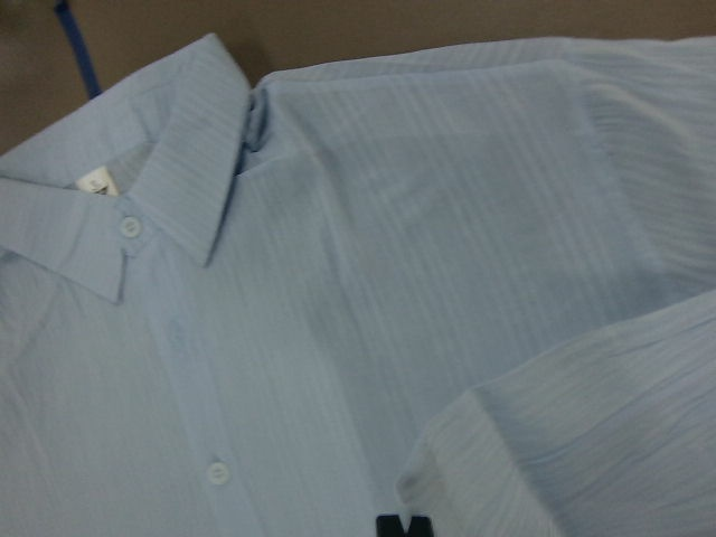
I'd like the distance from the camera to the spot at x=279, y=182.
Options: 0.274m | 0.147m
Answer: 0.274m
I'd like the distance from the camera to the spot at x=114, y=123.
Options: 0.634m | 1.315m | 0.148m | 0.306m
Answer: 0.306m
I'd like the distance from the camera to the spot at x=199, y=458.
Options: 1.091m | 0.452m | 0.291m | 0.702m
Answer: 0.291m
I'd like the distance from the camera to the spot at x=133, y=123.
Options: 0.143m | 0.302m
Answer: 0.302m
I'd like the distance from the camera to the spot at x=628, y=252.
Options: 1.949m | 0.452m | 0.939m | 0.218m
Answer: 0.218m
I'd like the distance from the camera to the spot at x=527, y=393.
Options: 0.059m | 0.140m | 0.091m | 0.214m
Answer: 0.214m
